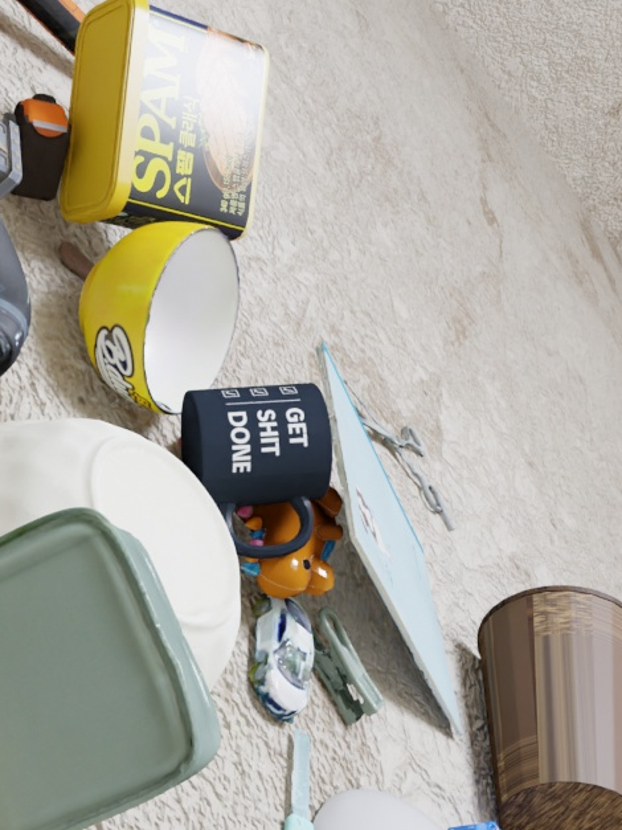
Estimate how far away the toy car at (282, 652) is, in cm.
73.8
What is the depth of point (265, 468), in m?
0.688
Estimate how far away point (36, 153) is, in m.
0.746
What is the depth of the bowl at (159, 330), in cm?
74.7
